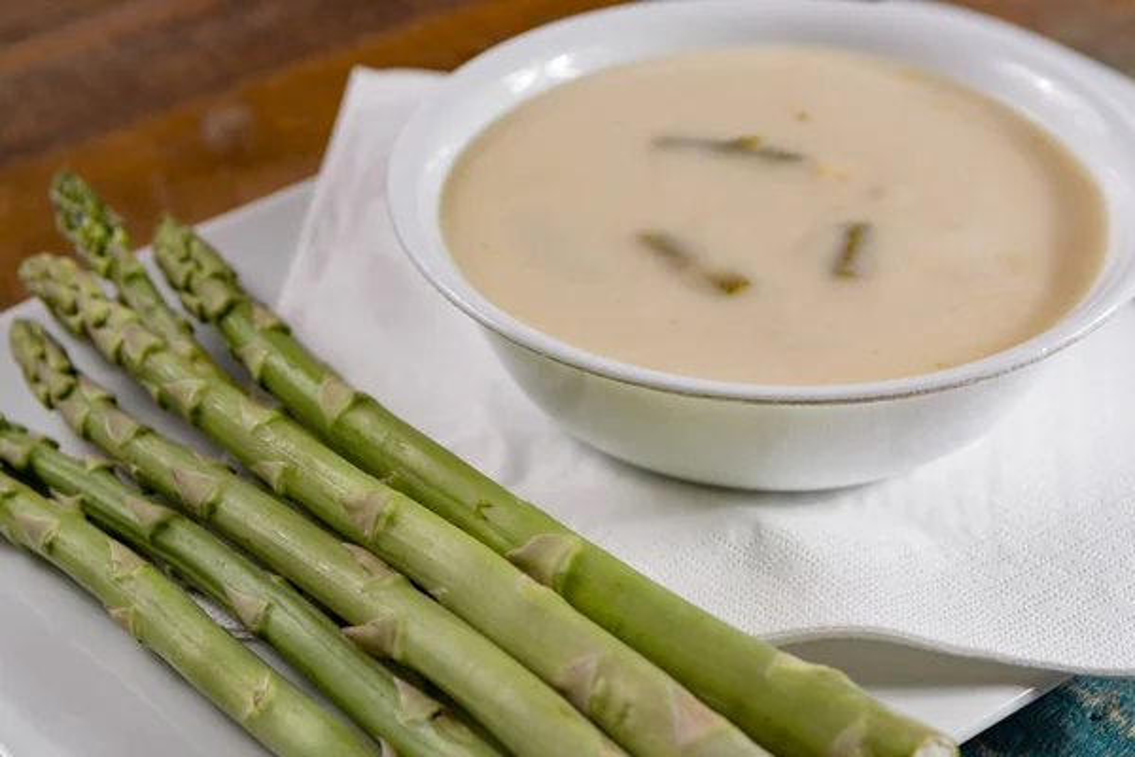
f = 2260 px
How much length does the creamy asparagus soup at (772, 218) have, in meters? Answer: approximately 0.131 m
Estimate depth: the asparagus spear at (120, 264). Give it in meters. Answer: approximately 0.486 m
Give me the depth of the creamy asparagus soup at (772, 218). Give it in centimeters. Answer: approximately 44.7 cm
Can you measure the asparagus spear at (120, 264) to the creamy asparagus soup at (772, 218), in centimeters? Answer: approximately 14.2 cm
